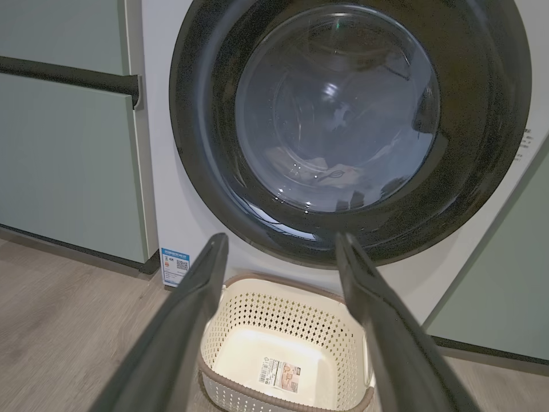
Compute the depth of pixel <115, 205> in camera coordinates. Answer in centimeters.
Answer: about 58.5 centimeters
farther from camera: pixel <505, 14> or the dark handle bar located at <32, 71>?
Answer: the dark handle bar located at <32, 71>
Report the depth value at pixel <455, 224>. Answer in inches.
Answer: about 15.8 inches
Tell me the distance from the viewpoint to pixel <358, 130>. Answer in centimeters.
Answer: about 41.9 centimeters
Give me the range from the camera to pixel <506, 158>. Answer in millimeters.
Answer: about 340 millimeters
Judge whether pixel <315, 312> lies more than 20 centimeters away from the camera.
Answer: yep
